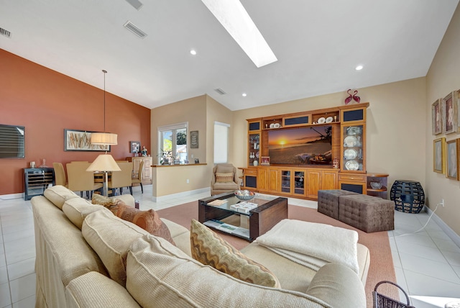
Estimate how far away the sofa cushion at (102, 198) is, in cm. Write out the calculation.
Endpoints: (92, 198), (135, 201)
Actual size ≈ 36.2 cm
Size in pixels = √((135 − 92)² + (201 − 198)²) = 43 px
Focal length ≈ 190 px
Distance = focal length × actual size / size in pixels = 190 × 36.2 / 43 = 160.0 cm
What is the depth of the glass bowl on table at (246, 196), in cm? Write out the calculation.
Endpoints: (234, 194), (255, 194)
Actual size ≈ 33.4 cm
Size in pixels = 255 − 234 = 21 px
Distance = focal length × actual size / size in pixels = 190 × 33.4 / 21 = 302.2 cm
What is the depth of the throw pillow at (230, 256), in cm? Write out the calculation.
Endpoints: (190, 225), (280, 288)
Actual size ≈ 46.8 cm
Size in pixels = √((280 − 190)² + (288 − 225)²) = 110 px
Distance = focal length × actual size / size in pixels = 190 × 46.8 / 110 = 80.8 cm
